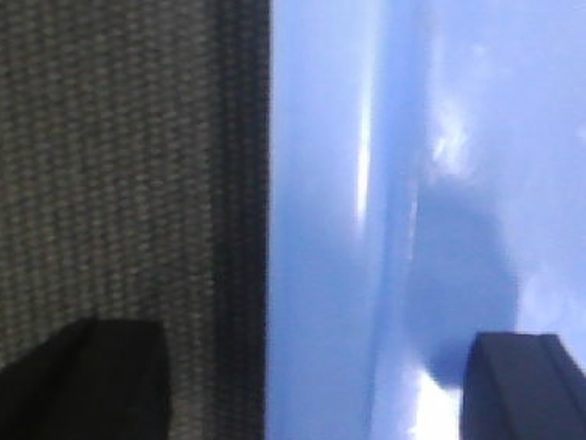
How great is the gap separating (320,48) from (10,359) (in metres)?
0.08

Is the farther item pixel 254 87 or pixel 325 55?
pixel 254 87

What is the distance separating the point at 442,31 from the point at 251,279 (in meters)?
0.06

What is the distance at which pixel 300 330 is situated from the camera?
121mm

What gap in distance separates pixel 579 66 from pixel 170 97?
0.226ft

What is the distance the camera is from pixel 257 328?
0.14 m

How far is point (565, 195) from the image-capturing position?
0.435ft

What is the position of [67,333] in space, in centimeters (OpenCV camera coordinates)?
(-3.3, 1.6, 11.2)

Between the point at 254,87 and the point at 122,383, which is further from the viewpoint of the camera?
the point at 254,87

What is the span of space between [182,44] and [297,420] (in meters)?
0.07

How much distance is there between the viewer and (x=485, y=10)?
12.5 cm

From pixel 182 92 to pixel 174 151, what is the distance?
0.01m

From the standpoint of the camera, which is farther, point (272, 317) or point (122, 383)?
point (272, 317)

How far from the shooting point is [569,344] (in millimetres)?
139

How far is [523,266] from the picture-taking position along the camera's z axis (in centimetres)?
13.5

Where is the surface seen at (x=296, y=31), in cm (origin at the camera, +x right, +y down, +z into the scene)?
(0.0, -2.5, 10.3)

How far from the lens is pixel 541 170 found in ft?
0.43

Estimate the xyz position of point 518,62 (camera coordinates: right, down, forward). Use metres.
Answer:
(0.037, -0.026, 0.127)

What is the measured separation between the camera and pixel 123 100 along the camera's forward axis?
13.1 centimetres

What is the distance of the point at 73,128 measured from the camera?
132mm

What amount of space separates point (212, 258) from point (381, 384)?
38 mm
